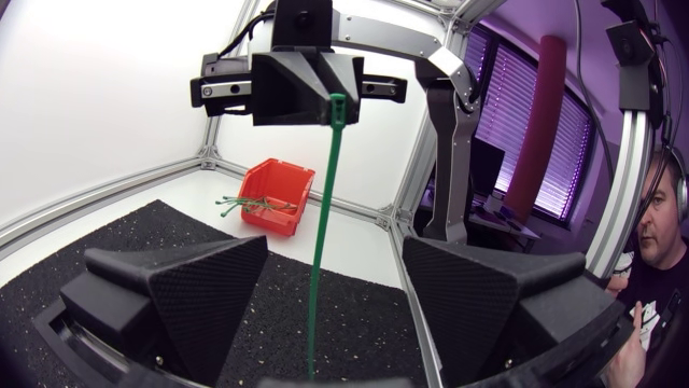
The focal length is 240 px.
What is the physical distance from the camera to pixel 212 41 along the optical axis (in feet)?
2.060

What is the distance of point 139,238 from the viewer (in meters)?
0.322

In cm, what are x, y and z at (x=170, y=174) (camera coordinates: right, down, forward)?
(-49.2, -0.6, 61.6)

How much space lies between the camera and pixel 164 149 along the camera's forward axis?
1.950 ft

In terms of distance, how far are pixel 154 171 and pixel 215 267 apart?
2.163 ft

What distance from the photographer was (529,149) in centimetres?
174.9

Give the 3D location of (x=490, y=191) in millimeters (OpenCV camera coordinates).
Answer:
(1275, 125, 1706)

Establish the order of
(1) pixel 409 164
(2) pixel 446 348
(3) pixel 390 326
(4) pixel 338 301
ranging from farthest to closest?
(1) pixel 409 164
(4) pixel 338 301
(3) pixel 390 326
(2) pixel 446 348

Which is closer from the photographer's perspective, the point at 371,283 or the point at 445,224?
the point at 445,224

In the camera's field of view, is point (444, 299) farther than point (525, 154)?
No

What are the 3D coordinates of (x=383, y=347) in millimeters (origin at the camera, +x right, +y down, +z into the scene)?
(72, 251, 289)

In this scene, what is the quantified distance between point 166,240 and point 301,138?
543 millimetres

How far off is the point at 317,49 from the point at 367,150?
636 mm

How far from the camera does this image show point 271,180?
27.91 inches

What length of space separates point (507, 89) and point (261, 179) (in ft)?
9.240

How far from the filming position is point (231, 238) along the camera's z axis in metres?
0.451

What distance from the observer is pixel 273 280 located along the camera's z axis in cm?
37.7

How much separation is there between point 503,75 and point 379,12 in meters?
2.346

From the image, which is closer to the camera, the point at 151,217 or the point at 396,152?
the point at 151,217

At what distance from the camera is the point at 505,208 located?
164.3cm

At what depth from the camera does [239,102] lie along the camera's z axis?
0.165 metres

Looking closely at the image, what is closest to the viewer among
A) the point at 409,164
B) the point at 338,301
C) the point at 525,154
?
the point at 338,301

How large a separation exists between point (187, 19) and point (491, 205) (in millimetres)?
2166
